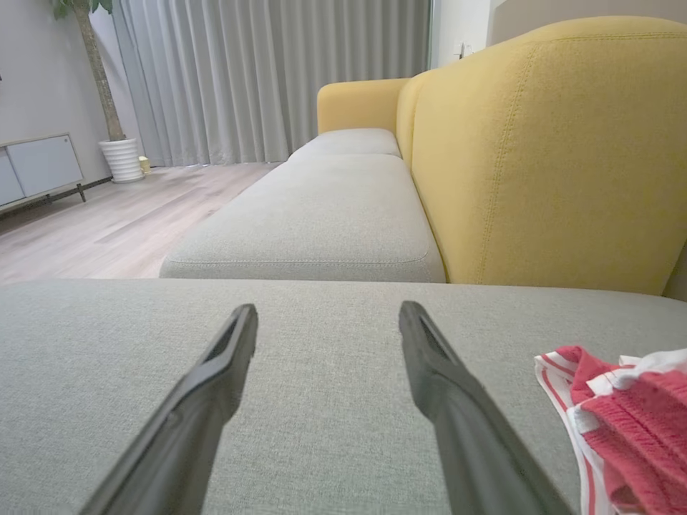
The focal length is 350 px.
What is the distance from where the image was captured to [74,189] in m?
2.825

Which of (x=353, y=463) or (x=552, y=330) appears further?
(x=552, y=330)

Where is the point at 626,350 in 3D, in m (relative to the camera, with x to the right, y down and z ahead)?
(0.259, 0.085, 0.324)

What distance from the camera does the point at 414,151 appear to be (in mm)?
1369

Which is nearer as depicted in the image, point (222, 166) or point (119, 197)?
point (119, 197)

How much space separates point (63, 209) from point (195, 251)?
8.191ft

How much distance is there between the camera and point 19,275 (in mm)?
1434

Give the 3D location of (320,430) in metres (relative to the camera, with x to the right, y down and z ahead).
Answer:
(-0.016, 0.124, 0.242)

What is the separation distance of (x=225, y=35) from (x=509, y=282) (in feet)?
12.620

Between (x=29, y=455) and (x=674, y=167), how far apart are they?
743mm

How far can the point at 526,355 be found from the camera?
31.6 centimetres

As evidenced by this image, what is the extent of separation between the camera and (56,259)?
1.590 metres

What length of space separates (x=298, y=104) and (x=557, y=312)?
12.071 feet

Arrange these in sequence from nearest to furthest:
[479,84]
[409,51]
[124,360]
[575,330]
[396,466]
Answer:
[396,466], [124,360], [575,330], [479,84], [409,51]

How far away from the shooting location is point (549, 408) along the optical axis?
0.851 ft

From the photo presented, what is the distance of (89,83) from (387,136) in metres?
2.760

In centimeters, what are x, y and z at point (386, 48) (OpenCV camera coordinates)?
(39.0, -190.4, 338.1)

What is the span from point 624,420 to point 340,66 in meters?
3.785

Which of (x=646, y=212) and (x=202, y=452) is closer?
(x=202, y=452)

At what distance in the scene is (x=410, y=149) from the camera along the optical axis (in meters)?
1.614

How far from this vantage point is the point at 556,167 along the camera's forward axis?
1.580 feet

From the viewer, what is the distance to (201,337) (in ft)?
1.136

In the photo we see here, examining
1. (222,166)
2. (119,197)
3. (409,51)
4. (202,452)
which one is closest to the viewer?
(202,452)
